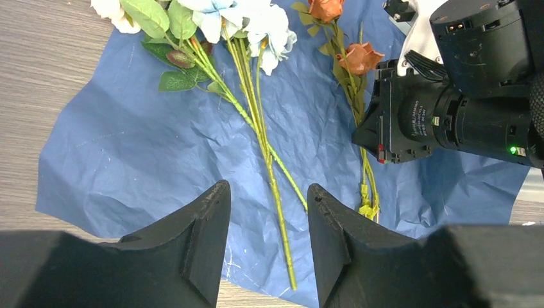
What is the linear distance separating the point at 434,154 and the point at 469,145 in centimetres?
14.4

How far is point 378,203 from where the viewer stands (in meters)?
0.368

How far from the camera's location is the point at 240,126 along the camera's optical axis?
1.060ft

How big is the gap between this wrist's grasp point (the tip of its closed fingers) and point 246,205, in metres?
0.180

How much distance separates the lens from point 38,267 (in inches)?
1.25

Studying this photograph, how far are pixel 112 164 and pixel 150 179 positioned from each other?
0.124 ft

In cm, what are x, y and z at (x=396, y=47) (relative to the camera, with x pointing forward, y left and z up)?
(37.9, -17.1, 14.9)

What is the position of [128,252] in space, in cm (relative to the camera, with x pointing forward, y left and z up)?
(4.5, 2.3, -1.6)

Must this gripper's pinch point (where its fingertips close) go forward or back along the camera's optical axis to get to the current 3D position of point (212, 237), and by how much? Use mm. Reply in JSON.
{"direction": "back", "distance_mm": 47}

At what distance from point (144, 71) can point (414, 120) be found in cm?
27.8

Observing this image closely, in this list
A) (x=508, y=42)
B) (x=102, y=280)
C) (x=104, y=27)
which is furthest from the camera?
(x=104, y=27)

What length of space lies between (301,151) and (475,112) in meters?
0.189

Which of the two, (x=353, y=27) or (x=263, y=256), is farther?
(x=353, y=27)

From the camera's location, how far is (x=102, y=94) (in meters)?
0.289

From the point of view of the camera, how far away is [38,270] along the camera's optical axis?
32mm

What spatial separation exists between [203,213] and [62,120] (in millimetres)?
247

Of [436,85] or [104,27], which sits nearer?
[436,85]

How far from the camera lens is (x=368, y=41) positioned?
372mm

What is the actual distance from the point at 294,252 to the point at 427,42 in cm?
26.4

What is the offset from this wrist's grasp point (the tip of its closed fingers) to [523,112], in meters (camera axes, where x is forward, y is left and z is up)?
(0.014, -0.152, 0.044)

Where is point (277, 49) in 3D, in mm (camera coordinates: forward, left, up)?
(294, -6, 113)

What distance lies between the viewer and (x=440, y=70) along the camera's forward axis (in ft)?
0.792

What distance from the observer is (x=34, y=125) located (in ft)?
0.913

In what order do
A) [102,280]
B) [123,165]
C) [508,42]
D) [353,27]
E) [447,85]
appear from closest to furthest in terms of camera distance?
[102,280]
[508,42]
[447,85]
[123,165]
[353,27]

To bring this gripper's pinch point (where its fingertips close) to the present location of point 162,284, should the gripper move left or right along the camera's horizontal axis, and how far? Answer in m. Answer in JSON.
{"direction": "left", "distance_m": 0.021}

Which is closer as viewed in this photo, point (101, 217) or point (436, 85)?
point (436, 85)

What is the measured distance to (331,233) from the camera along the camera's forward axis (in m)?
0.086
